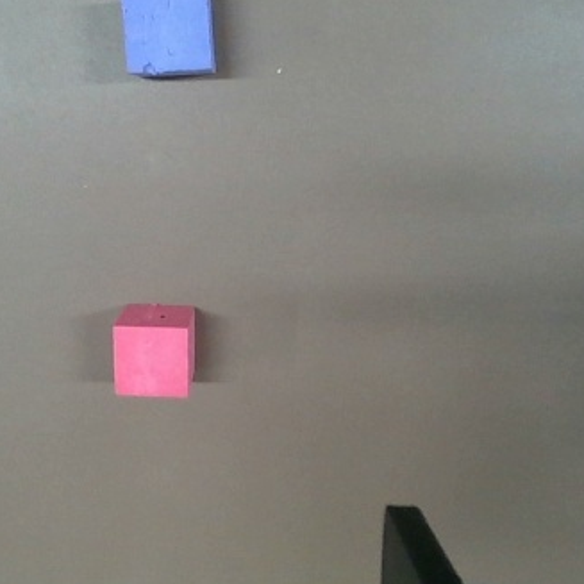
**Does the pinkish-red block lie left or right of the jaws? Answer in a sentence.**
Aligning the TCP with the pinkish-red block requires a shift to the left.

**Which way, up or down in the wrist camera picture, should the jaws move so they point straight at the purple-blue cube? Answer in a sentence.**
For the jaws to point directly at the purple-blue cube, the camera frame direction is up.

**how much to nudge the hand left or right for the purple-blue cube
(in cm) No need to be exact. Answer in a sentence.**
The lateral move that lines the hand up with the purple-blue cube is 3 cm to the left.

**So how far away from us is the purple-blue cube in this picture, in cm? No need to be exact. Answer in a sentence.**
The camera is separated from the purple-blue cube by 48 cm.

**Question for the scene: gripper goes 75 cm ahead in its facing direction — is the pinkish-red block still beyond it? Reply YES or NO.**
NO.

